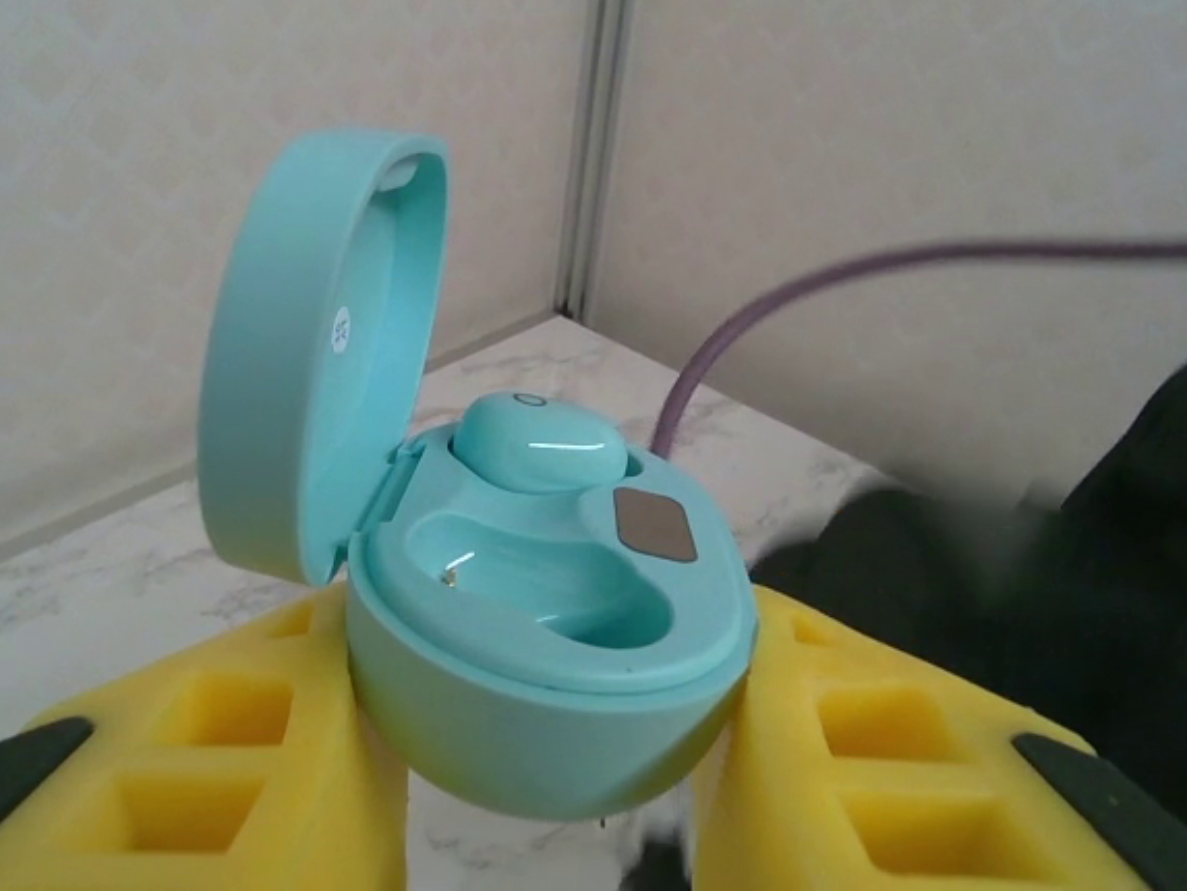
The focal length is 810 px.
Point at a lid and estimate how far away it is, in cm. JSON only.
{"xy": [309, 340], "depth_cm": 6.2}
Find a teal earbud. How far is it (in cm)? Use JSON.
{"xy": [537, 444], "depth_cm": 9.3}
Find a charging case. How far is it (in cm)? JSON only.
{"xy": [547, 684], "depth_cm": 6.1}
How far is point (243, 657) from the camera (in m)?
0.072
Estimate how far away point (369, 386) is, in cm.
10.3
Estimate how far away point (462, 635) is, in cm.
6.3
